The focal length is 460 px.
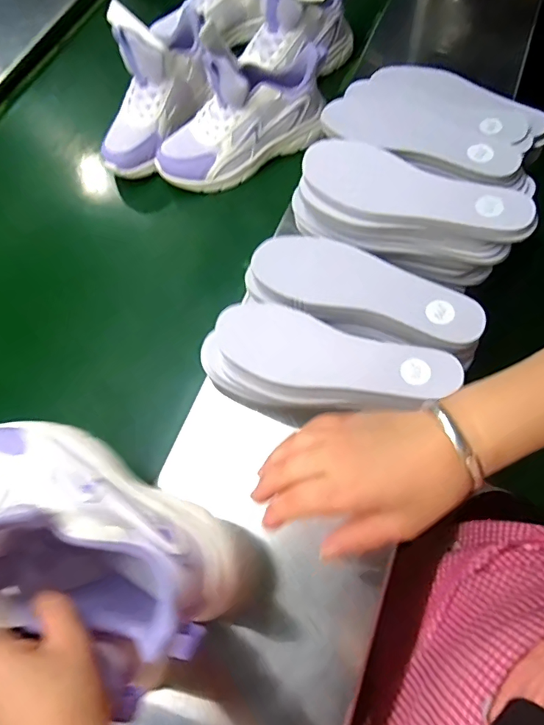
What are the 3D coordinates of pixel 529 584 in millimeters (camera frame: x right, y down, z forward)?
(234, 202, 415)

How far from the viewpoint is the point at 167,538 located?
324 millimetres

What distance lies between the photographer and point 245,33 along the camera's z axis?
0.799 meters

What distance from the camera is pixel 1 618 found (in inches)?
11.08

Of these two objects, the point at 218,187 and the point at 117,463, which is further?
the point at 218,187

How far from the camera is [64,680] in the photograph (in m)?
0.257

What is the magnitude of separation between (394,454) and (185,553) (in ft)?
0.550

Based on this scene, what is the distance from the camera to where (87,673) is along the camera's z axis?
0.877 ft

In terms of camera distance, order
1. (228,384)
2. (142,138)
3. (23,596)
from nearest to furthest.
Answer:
(23,596)
(228,384)
(142,138)

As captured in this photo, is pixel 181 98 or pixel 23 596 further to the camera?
pixel 181 98

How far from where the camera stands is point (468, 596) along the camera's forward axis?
45.8 cm

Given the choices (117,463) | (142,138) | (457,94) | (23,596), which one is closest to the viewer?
(23,596)

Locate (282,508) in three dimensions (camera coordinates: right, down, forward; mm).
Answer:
(6, 85, 265)

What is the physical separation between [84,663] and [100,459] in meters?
0.150

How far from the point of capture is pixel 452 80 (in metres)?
0.605

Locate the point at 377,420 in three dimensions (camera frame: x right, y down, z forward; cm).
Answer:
(6.5, 3.6, 28.1)

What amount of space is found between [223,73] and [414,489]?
1.765 ft

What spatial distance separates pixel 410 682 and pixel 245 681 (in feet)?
0.555

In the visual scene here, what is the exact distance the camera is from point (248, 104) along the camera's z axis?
0.592 m

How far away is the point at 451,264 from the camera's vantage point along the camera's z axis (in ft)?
1.610

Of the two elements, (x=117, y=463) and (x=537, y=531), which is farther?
(x=537, y=531)

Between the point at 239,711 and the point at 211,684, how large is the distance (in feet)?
0.128

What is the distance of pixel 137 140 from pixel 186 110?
3.62 inches
